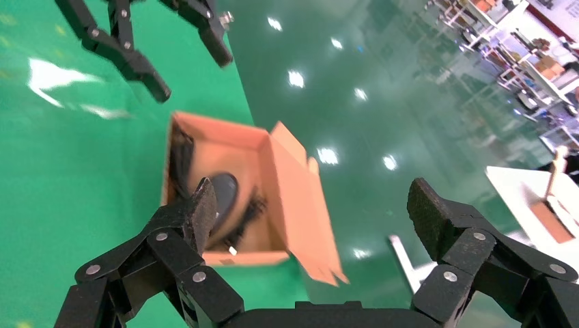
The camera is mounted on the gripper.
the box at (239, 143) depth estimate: 59 centimeters.
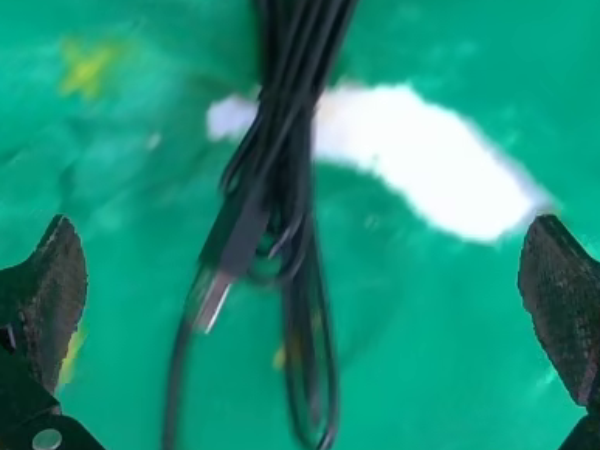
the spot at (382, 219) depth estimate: 21 centimeters.
